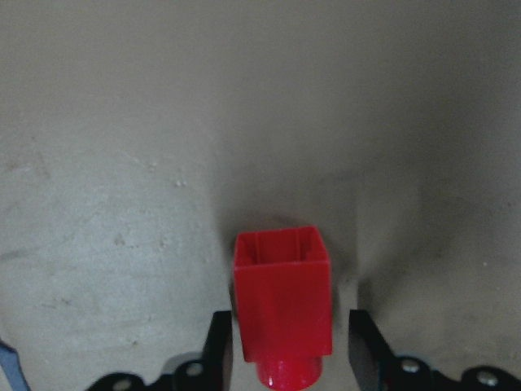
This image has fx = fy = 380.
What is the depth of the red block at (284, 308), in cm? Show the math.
Physical span ≈ 3.1 cm
Edges: (237, 311), (331, 307)
Span in pixels = √((331 - 237)² + (311 - 307)²) = 94 px
Distance = focal length × physical span / span in pixels = 380 × 3.1 / 94 = 12.5 cm
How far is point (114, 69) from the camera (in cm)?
13.2
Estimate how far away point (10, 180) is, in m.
0.143
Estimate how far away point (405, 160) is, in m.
0.142
